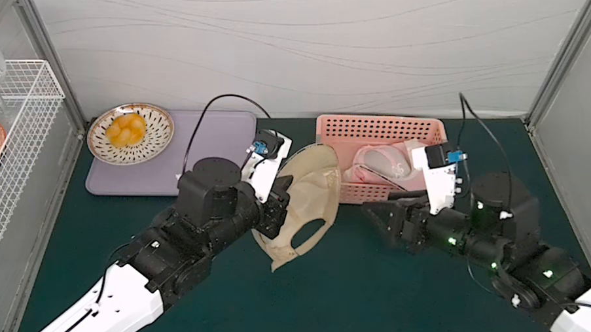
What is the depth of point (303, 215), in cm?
93.3
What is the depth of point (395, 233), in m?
0.639
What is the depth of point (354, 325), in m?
0.884
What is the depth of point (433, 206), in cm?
63.1
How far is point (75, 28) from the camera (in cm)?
104.3
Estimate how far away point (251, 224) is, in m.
0.624
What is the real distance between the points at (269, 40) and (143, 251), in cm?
69.8
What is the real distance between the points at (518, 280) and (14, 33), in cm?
102.4
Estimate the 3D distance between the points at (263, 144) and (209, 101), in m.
0.088
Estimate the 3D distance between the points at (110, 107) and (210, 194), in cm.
80.7
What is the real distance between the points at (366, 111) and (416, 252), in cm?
66.4
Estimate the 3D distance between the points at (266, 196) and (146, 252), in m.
0.175
